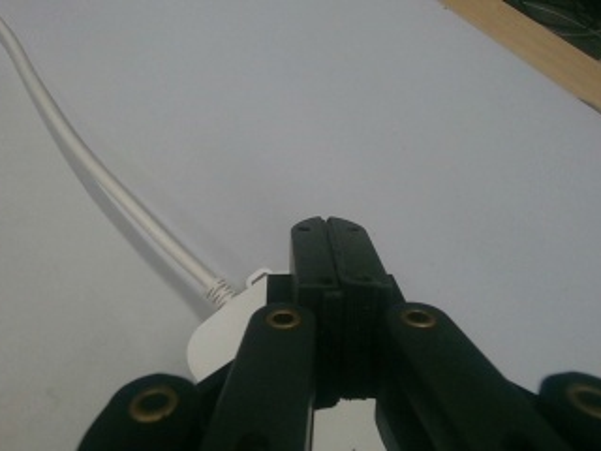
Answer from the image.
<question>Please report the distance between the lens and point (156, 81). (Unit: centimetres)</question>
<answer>Depth: 29.0 cm.</answer>
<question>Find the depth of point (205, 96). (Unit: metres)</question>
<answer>0.288 m.</answer>
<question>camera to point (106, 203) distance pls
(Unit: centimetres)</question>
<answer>Approximately 23.6 cm.</answer>
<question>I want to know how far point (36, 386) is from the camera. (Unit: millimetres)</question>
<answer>Estimated at 184 mm.</answer>
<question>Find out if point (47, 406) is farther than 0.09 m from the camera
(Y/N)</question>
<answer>Y</answer>
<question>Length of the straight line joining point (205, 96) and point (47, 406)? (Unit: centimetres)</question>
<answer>They're about 21.2 cm apart.</answer>
